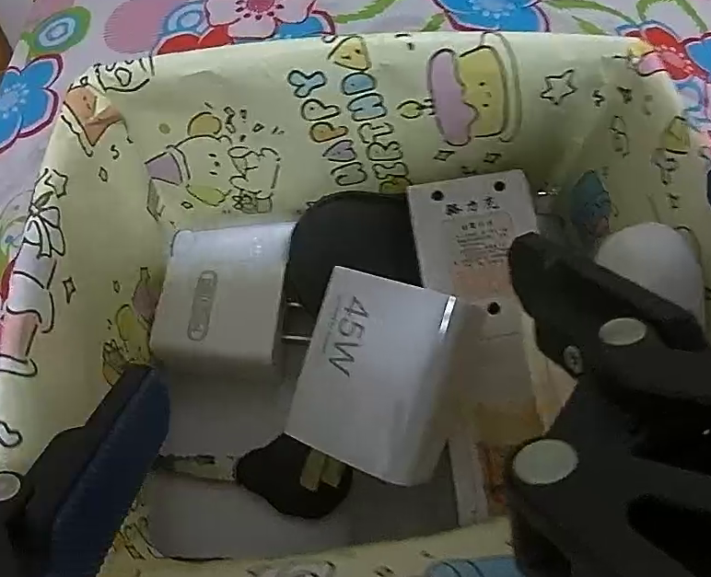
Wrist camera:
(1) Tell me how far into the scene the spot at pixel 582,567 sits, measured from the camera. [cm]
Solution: Around 5.2 centimetres.
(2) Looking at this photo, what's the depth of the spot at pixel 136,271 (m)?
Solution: Depth: 0.188 metres.
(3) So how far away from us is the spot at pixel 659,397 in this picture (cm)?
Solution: The spot at pixel 659,397 sits about 6.5 centimetres away.
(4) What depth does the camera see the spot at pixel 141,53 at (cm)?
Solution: It's about 30.2 centimetres away.
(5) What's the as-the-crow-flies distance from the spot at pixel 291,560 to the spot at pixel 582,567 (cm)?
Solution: 7.3 centimetres
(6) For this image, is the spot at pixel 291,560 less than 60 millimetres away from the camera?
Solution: Nope.
